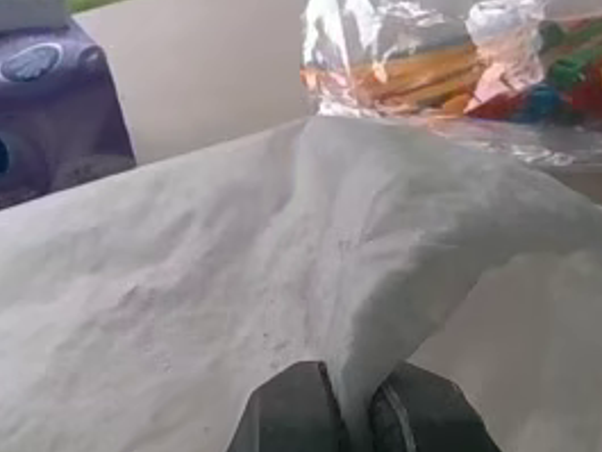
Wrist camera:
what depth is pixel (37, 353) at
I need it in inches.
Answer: That's 5.6 inches.
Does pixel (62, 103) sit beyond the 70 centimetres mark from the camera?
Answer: no
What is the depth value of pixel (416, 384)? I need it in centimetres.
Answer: Around 8.4 centimetres.
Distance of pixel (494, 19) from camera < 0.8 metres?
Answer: yes
